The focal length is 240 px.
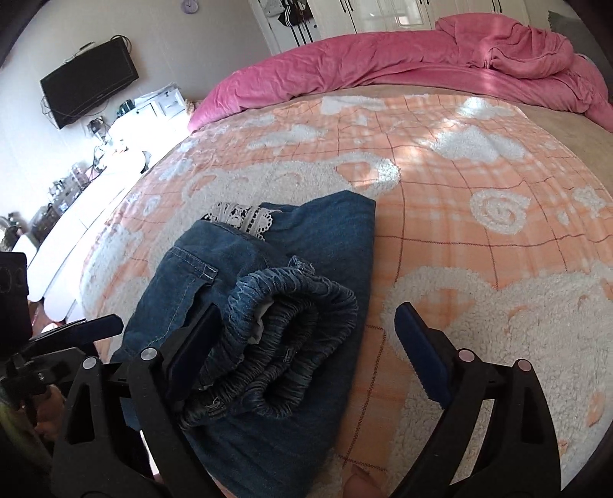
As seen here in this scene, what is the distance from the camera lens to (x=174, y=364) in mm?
62

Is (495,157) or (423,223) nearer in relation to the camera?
(423,223)

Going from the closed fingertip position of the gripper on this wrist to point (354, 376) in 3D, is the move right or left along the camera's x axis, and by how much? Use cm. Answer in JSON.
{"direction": "right", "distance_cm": 2.5}

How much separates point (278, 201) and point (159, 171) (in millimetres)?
554

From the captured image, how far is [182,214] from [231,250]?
23.8 centimetres

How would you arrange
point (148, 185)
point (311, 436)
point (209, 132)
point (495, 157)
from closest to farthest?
point (311, 436) < point (495, 157) < point (148, 185) < point (209, 132)

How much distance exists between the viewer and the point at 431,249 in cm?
16.1

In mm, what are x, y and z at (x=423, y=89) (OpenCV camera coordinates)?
(306, -404, 464)

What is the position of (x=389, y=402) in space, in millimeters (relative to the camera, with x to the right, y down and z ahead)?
(44, 83, 98)

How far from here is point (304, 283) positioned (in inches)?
4.17

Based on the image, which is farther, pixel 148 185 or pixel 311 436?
pixel 148 185

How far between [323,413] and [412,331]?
0.205ft

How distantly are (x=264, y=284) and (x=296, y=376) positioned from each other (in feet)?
0.161

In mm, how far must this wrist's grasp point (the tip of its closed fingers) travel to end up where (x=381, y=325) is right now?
47

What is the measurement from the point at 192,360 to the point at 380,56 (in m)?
0.808

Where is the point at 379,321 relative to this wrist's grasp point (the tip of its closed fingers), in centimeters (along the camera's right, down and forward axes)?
(4.4, 1.1, 0.7)

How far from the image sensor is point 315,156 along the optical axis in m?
0.321

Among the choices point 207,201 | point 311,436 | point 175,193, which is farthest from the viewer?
point 175,193

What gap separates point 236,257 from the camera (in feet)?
0.482

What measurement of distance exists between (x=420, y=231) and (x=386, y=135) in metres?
0.192

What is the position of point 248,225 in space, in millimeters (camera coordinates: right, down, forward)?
(-48, -16, 193)

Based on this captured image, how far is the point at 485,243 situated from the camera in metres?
0.146

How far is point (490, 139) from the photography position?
8.83 inches

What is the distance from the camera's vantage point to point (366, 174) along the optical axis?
252 mm

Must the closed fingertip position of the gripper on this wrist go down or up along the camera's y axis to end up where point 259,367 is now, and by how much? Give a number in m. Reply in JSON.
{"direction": "down", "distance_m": 0.019}

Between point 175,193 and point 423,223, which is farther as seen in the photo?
point 175,193

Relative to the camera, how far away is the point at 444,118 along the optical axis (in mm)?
302
